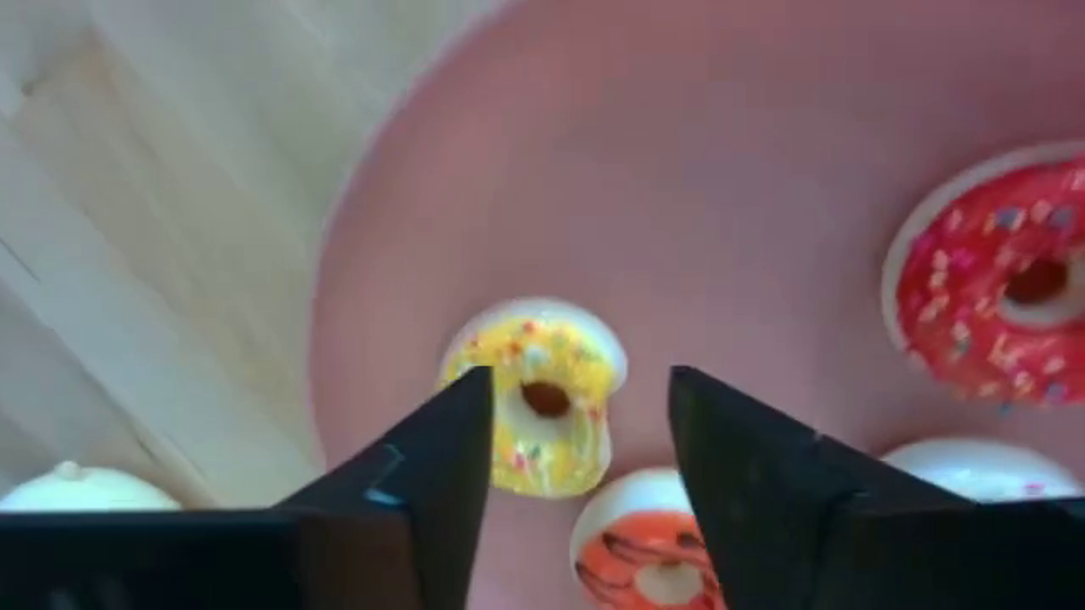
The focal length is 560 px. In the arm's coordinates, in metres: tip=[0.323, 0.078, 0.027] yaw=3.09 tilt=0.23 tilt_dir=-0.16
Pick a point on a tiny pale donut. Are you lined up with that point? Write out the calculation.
Tiny pale donut: pixel (551, 349)
Where the gripper would land: (609, 349)
Offset right in the picture ≈ -0.013 m
Offset up in the picture ≈ 0.000 m
Picture right, in the arm's axes = (cos(yaw), sin(yaw)) = (cos(3.09), sin(3.09)) = (-0.999, 0.052)
Picture up, in the arm's axes = (-sin(yaw), cos(yaw)) = (-0.052, -0.999)
Move = offset right × picture right + offset up × picture up = -0.013 × (-0.999, 0.052) + 0.000 × (-0.052, -0.999) = (0.013, -0.001) m
Target = tip + move = (0.323, 0.078) + (0.013, -0.001) = (0.336, 0.077) m
Distance to move = √(0.013² + (-0.001)²) = 0.013 m
Lined up (within 0.02 m)? 0.013 < 0.02, so yes
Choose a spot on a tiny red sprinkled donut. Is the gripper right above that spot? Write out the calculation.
Tiny red sprinkled donut: pixel (985, 261)
Where the gripper would land: (609, 349)
Offset right in the picture ≈ 0.069 m
Offset up in the picture ≈ 0.028 m
Picture right, in the arm's axes = (cos(yaw), sin(yaw)) = (cos(3.09), sin(3.09)) = (-0.999, 0.052)
Picture up, in the arm's axes = (-sin(yaw), cos(yaw)) = (-0.052, -0.999)
Move = offset right × picture right + offset up × picture up = 0.069 × (-0.999, 0.052) + 0.028 × (-0.052, -0.999) = (-0.070, -0.024) m
Target = tip + move = (0.323, 0.078) + (-0.070, -0.024) = (0.253, 0.054) m
Distance to move = √((-0.070)² + (-0.024)²) = 0.074 m
Lined up (within 0.02 m)? 0.074 ≥ 0.02, so no
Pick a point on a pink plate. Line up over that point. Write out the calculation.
Pink plate: pixel (662, 161)
Where the gripper would land: (609, 349)
Offset right in the picture ≈ 0.009 m
Offset up in the picture ≈ 0.043 m
Picture right, in the arm's axes = (cos(yaw), sin(yaw)) = (cos(3.09), sin(3.09)) = (-0.999, 0.052)
Picture up, in the arm's axes = (-sin(yaw), cos(yaw)) = (-0.052, -0.999)
Move = offset right × picture right + offset up × picture up = 0.009 × (-0.999, 0.052) + 0.043 × (-0.052, -0.999) = (-0.011, -0.042) m
Target = tip + move = (0.323, 0.078) + (-0.011, -0.042) = (0.312, 0.036) m
Distance to move = √((-0.011)² + (-0.042)²) = 0.043 m
Lined up to begin with (within 0.02 m)? 0.043 ≥ 0.02, so no
